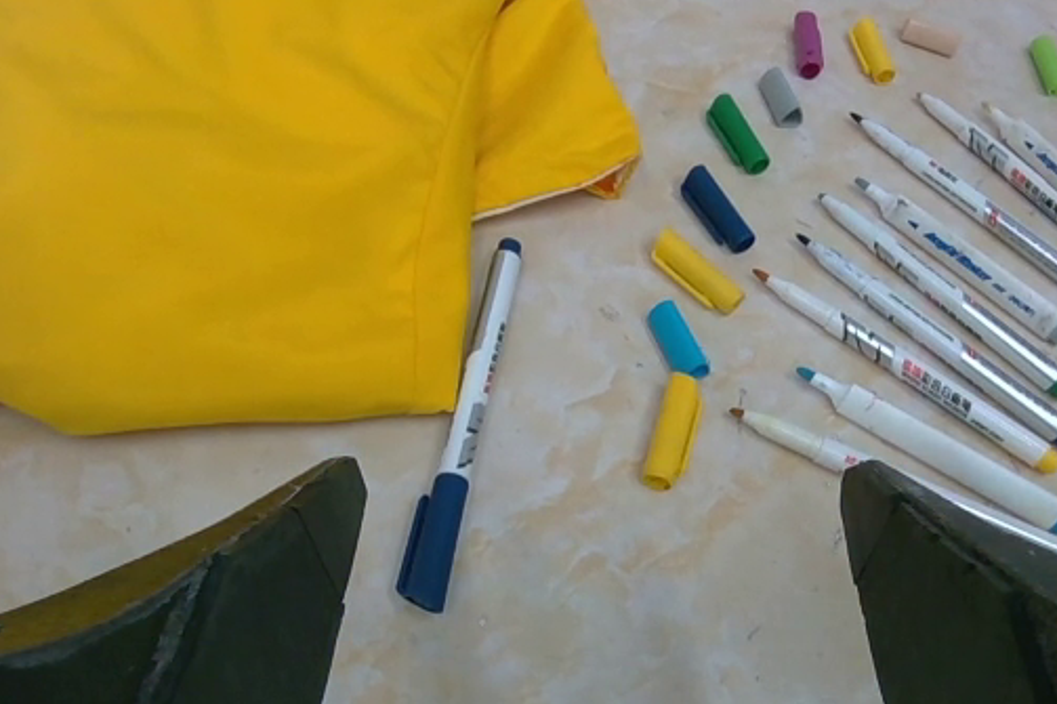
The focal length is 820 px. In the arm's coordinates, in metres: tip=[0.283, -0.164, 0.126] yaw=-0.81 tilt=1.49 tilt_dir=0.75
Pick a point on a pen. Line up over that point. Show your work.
Pen: at (431, 545)
Spot straight below the gripper: (541, 663)
Offset right in the picture ≈ -0.035 m
Offset up in the picture ≈ 0.029 m
Picture right, in the arm's axes = (cos(yaw), sin(yaw)) = (cos(-0.81), sin(-0.81)) = (0.689, -0.724)
Picture up, in the arm's axes = (-sin(yaw), cos(yaw)) = (0.724, 0.689)
Move = offset right × picture right + offset up × picture up = -0.035 × (0.689, -0.724) + 0.029 × (0.724, 0.689) = (-0.003, 0.045) m
Target = tip + move = (0.283, -0.164) + (-0.003, 0.045) = (0.280, -0.119) m
Distance to move = √((-0.003)² + 0.045²) = 0.045 m
Lined up to begin with (within 0.02 m)? 0.045 ≥ 0.02, so no
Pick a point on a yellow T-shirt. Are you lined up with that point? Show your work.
Yellow T-shirt: at (232, 101)
Spot straight below the gripper: (541, 663)
Offset right in the picture ≈ -0.116 m
Offset up in the picture ≈ 0.155 m
Picture right, in the arm's axes = (cos(yaw), sin(yaw)) = (cos(-0.81), sin(-0.81)) = (0.689, -0.724)
Picture up, in the arm's axes = (-sin(yaw), cos(yaw)) = (0.724, 0.689)
Move = offset right × picture right + offset up × picture up = -0.116 × (0.689, -0.724) + 0.155 × (0.724, 0.689) = (0.032, 0.191) m
Target = tip + move = (0.283, -0.164) + (0.032, 0.191) = (0.315, 0.027) m
Distance to move = √(0.032² + 0.191²) = 0.194 m
Lined up (within 0.02 m)? 0.194 ≥ 0.02, so no
